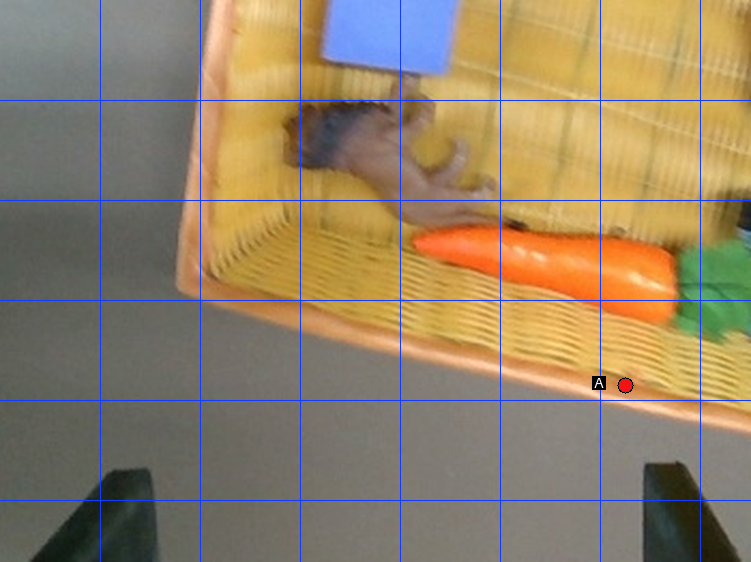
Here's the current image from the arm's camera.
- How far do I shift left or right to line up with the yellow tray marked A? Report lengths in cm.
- Right by 9.8 centimeters
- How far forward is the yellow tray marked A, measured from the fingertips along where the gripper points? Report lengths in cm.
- Approximately 25.0 centimeters
